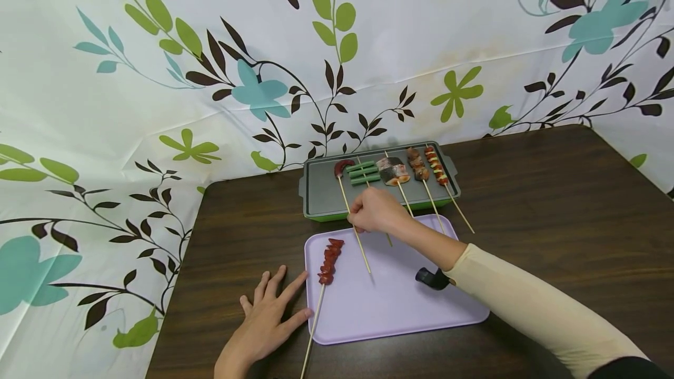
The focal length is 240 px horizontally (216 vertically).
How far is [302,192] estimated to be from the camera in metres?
0.52

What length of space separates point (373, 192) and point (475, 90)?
32.5 centimetres

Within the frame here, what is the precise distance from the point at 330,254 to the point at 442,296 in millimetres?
213

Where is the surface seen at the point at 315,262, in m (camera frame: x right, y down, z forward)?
(-0.050, 0.162, 0.484)

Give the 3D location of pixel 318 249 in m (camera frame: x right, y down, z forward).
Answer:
(-0.044, 0.137, 0.497)

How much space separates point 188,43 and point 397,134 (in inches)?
16.98

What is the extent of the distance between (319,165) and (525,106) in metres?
0.48

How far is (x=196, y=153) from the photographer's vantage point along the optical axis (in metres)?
0.54

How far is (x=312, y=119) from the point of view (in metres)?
0.49

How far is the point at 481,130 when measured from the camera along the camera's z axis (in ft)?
1.95

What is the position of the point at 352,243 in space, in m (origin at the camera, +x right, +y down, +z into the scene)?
(0.026, 0.125, 0.501)

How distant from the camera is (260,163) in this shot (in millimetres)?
617

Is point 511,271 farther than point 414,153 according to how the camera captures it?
No

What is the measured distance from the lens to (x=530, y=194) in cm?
49.6

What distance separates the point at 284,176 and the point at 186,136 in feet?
0.82

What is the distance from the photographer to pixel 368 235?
20.31 inches

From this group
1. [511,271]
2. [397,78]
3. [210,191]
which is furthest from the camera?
[210,191]

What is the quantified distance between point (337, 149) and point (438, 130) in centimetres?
25.0

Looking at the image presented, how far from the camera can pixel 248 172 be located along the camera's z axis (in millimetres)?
641

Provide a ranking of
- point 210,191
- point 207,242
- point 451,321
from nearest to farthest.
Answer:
point 451,321
point 207,242
point 210,191

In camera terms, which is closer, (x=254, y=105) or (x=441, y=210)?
(x=254, y=105)

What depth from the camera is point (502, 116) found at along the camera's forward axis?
1.824 ft

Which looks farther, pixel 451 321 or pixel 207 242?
pixel 207 242
